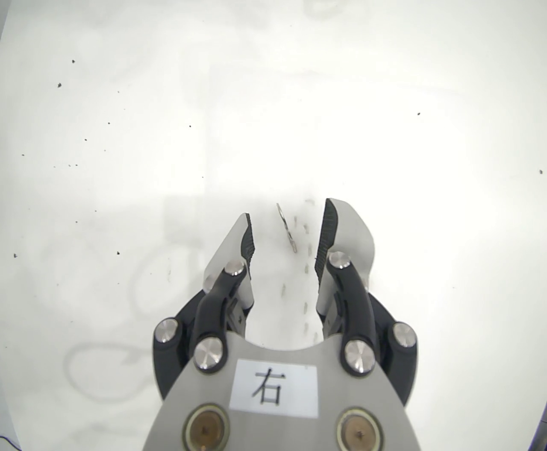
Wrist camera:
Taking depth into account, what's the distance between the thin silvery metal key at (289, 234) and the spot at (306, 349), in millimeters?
93 mm
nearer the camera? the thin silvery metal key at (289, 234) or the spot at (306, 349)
The spot at (306, 349)
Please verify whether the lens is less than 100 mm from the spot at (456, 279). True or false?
False
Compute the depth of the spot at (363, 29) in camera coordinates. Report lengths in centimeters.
15.1 cm
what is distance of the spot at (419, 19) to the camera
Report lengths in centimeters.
15.3 cm
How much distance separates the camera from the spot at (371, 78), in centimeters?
15.2 cm
